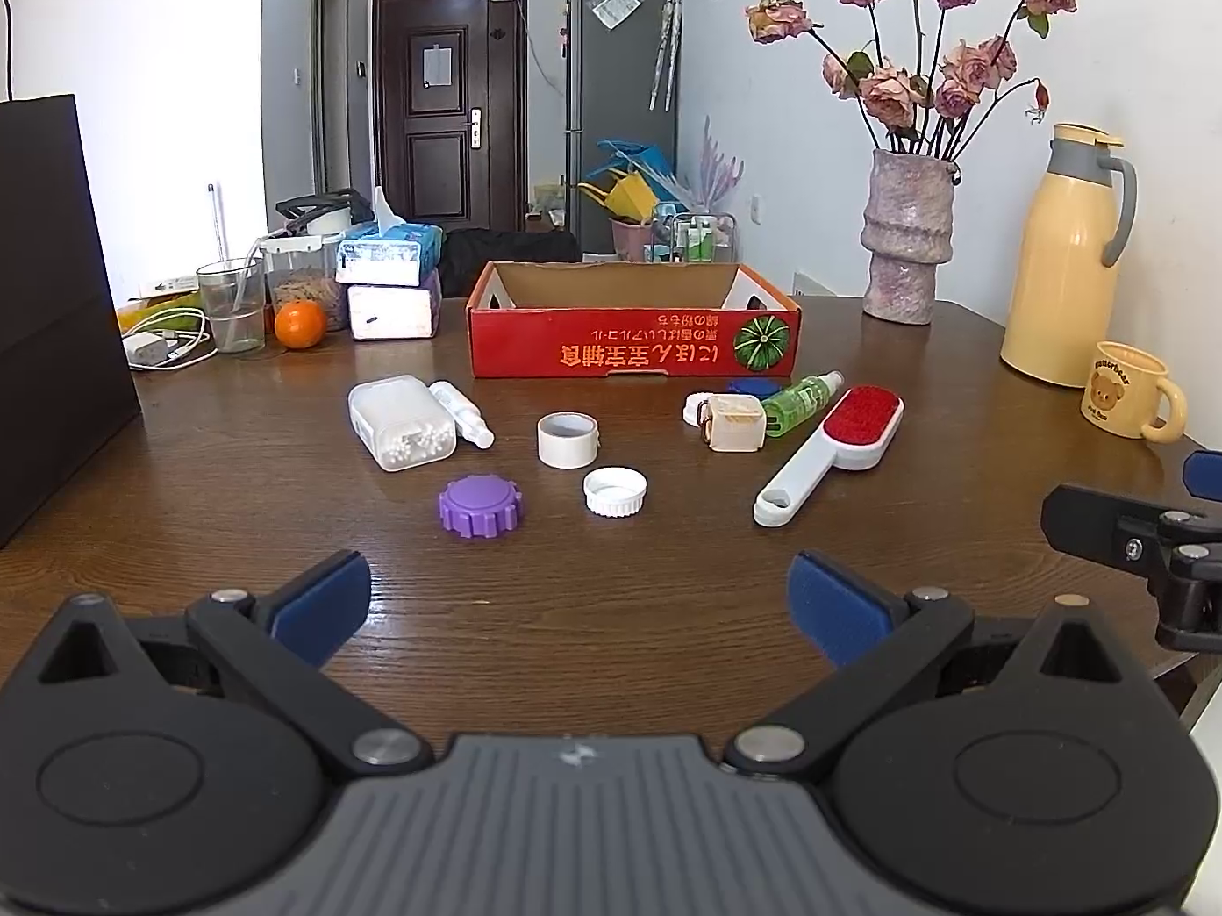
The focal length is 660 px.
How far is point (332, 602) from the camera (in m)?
0.12
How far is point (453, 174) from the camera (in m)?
4.66
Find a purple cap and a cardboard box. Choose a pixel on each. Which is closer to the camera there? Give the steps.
Purple cap: at (479, 504), depth ≈ 39.8 cm
Cardboard box: at (538, 321), depth ≈ 60.3 cm
Comparison: 39.8 < 60.3
Answer: purple cap
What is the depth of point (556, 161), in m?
4.66
